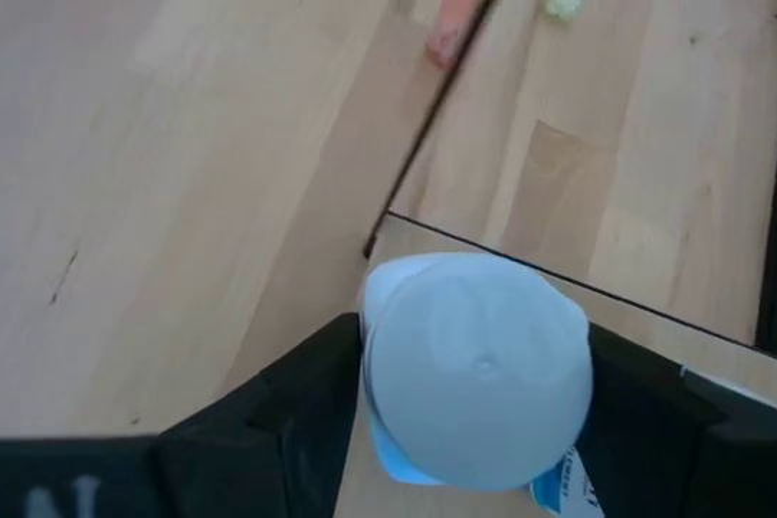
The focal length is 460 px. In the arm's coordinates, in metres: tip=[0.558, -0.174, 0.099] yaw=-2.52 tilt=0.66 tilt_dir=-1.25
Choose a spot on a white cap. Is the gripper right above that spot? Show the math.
White cap: pixel (476, 364)
Where the gripper would land: (453, 337)
Error right in the image ≈ -0.002 m
Error up in the image ≈ -0.007 m
Image right, in the arm's axes = (cos(yaw), sin(yaw)) = (cos(-2.52), sin(-2.52)) = (-0.813, -0.582)
Image up, in the arm's axes = (-sin(yaw), cos(yaw)) = (0.582, -0.813)
Move = error right * image right + error up * image up = -0.002 * (-0.813, -0.582) + (-0.007) * (0.582, -0.813) = (-0.002, 0.007) m
New position = tip + move = (0.558, -0.174) + (-0.002, 0.007) = (0.556, -0.167) m
Length of the move = sqrt((-0.002)^2 + 0.007^2) = 0.007 m
Lined up (within 0.02 m)? 0.007 < 0.02, so yes
